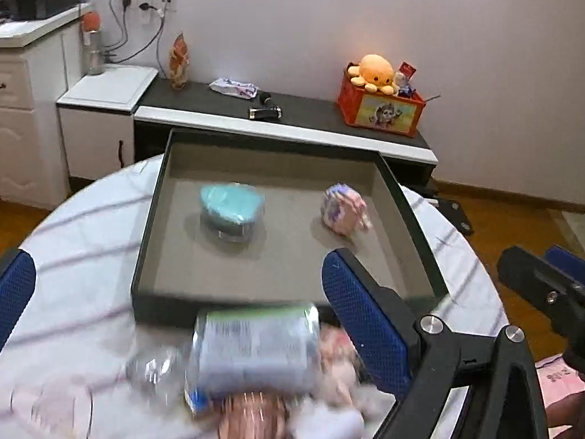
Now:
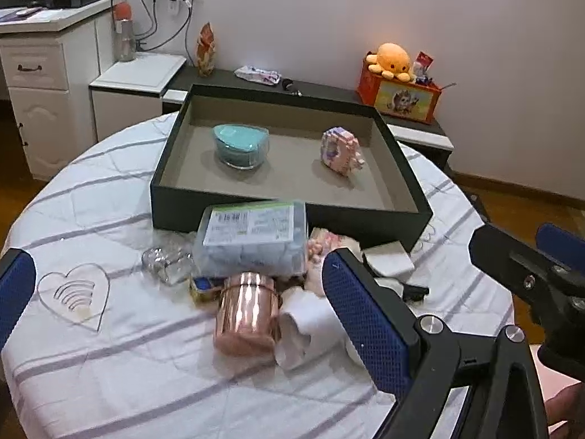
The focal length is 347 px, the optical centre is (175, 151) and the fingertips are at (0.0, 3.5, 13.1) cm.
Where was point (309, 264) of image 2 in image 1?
[319, 375]
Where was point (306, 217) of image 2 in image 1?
[317, 324]
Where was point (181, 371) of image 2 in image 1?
out of view
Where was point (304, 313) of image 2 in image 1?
[314, 438]
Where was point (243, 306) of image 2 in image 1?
out of view
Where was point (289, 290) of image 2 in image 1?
[297, 402]
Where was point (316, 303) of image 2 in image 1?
[328, 423]
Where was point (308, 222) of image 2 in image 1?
[319, 325]
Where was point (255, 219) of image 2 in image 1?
[260, 334]
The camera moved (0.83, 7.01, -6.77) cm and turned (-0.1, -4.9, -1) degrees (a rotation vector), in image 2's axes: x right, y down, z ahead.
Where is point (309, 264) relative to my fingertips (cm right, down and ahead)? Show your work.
In image 1: (319, 375)
Lens distortion: too large to triangulate
Depth ≈ 25.6 cm
Right of the camera ≈ 10.9 cm
Down from the camera ≈ 9.2 cm
Offset = (right, down, depth) - fingertips = (10.9, 9.2, 25.6) - (0.0, 3.5, 13.1) = (10.9, 5.7, 12.5) cm
Is that point where the fingertips would close? no
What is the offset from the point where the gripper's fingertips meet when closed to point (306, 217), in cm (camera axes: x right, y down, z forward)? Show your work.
In image 1: (317, 324)
Lens distortion: too large to triangulate
Depth ≈ 26.4 cm
Right of the camera ≈ 10.6 cm
Down from the camera ≈ 5.4 cm
Offset = (right, down, depth) - fingertips = (10.6, 5.4, 26.4) - (0.0, 3.5, 13.1) = (10.6, 1.9, 13.3) cm
Is that point where the fingertips would close? no
